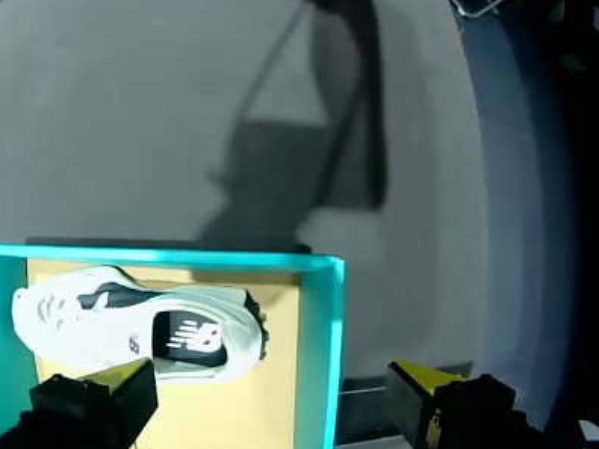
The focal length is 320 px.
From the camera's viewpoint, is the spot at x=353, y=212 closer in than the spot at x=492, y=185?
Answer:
Yes.
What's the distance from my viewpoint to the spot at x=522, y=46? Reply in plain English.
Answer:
It's 146.8 cm away.
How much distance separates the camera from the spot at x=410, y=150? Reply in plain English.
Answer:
Close to 40.7 cm.
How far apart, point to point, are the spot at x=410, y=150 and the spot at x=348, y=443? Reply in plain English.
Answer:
It's about 40.8 cm.
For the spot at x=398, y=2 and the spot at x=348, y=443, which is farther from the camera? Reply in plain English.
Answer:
The spot at x=398, y=2 lies farther out.
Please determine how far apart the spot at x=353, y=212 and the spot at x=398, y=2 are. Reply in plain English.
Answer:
About 38.5 cm, straight-line.
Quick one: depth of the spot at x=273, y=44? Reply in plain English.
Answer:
About 38.6 cm.
